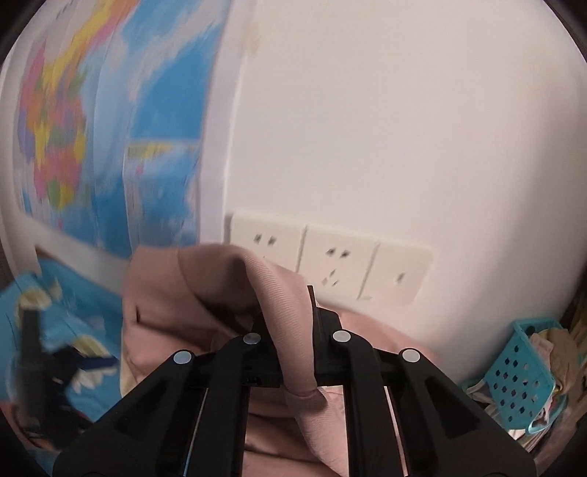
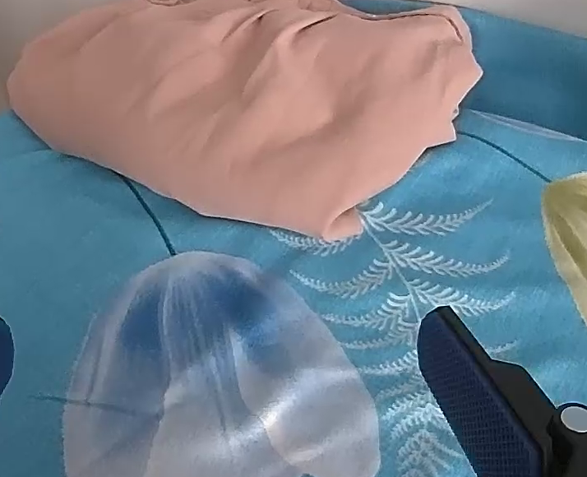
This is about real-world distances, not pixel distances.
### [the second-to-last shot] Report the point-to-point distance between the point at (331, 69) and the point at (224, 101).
They're about 112 mm apart.

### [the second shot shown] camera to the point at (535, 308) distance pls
About 215 mm.

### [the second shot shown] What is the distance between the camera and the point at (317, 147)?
It's 238 mm away.

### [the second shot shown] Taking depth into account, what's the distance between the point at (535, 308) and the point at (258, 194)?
Straight line: 142 mm.

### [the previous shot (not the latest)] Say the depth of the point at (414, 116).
About 182 mm from the camera.

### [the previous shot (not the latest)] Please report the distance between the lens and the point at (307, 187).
Around 226 mm.

